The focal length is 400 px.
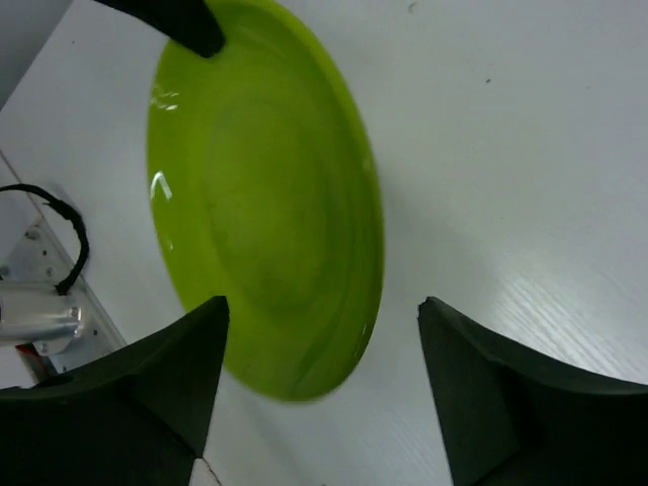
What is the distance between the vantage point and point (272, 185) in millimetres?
152

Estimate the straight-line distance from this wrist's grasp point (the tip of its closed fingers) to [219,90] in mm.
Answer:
94

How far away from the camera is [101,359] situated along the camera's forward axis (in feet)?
0.294

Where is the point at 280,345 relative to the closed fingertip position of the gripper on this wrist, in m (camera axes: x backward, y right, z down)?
(-0.004, -0.017, 0.016)

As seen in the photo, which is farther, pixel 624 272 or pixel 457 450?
pixel 624 272

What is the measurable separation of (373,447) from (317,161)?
0.268m

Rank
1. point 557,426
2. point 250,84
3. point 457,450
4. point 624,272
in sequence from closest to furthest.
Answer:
point 557,426
point 457,450
point 250,84
point 624,272

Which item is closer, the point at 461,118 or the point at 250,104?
the point at 250,104

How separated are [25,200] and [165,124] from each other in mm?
418

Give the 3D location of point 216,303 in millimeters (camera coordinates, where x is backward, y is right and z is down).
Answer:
(-137, -40, 19)

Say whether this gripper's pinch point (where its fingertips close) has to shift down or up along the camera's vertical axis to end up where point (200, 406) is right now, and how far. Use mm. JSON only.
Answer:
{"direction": "down", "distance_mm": 25}

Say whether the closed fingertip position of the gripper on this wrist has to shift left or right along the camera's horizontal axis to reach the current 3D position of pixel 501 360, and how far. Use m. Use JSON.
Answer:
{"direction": "right", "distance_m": 0.040}

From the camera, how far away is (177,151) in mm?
185

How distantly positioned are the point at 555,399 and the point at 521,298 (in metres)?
0.250

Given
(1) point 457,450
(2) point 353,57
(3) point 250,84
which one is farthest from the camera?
(2) point 353,57

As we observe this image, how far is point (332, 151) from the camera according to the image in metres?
0.124

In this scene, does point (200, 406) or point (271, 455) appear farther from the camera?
point (271, 455)

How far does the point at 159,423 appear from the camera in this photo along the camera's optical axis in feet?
0.285

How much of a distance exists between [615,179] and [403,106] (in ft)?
0.537

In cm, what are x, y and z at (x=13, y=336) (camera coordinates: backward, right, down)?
(-38.1, -30.8, 8.6)

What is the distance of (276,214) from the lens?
5.99 inches

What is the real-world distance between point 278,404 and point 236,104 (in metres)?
0.275

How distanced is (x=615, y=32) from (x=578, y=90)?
45 mm

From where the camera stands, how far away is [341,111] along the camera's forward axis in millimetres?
107

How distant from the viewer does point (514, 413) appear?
0.075m

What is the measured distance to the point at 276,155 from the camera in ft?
0.484

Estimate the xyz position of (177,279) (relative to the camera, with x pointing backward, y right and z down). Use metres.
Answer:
(-0.189, -0.073, 0.015)
